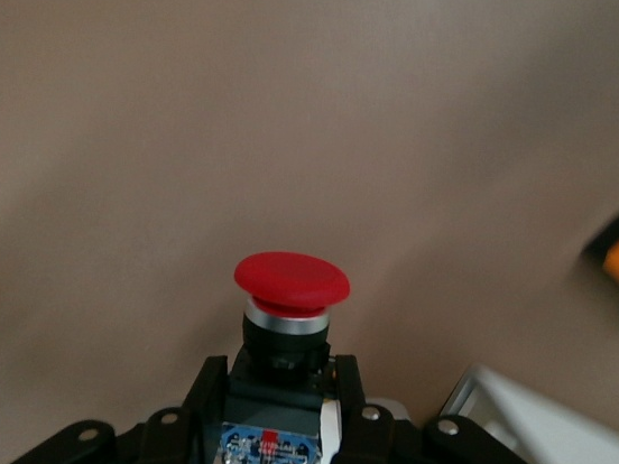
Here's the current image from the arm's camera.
(1) How far does the spot at pixel (112, 392) lie from the point of view of this shot? In cm, please.
Solution: 41.2 centimeters
(2) How far is the spot at pixel (169, 247) away from the spot at pixel (174, 300)? In cm, please.
Solution: 5.0 centimeters
(3) Okay, the spot at pixel (171, 445) versus the spot at pixel (131, 5): which one's closer to the camera?
Solution: the spot at pixel (171, 445)
(4) What distance separates the spot at pixel (99, 224) from the camera? In cm, please.
Solution: 37.9 centimeters
